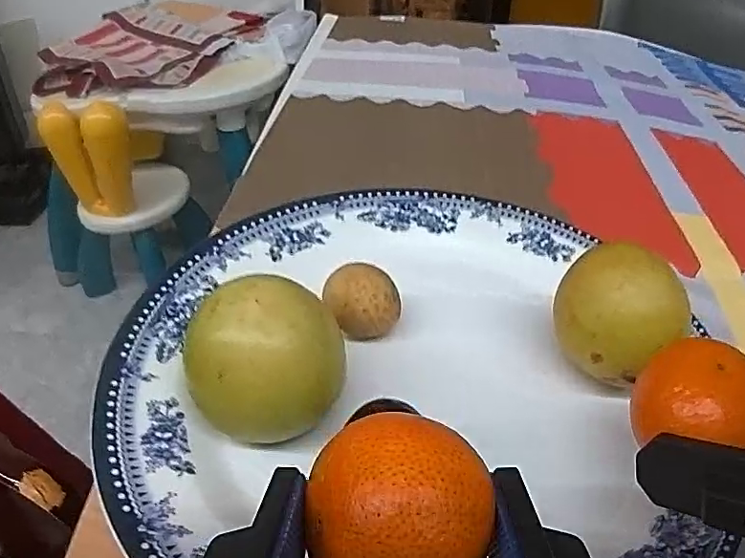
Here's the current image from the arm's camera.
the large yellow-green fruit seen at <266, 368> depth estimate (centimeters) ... 15.4
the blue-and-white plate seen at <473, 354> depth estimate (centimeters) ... 20.8
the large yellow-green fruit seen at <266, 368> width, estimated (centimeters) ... 4.6
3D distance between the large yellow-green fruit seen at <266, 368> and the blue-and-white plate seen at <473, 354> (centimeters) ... 8.2
